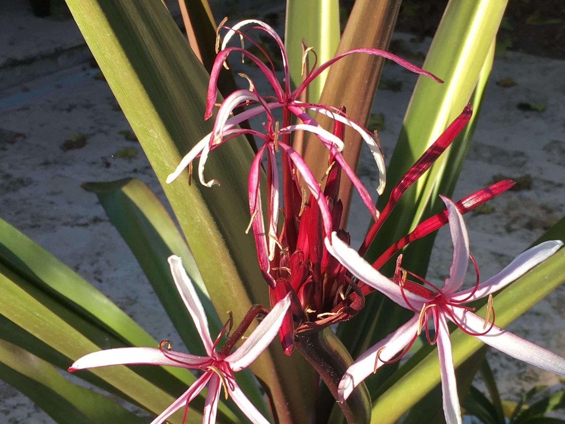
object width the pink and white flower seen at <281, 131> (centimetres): 17
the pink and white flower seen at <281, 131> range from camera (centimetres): 80
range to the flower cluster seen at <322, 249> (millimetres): 842
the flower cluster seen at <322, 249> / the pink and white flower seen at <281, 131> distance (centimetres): 9
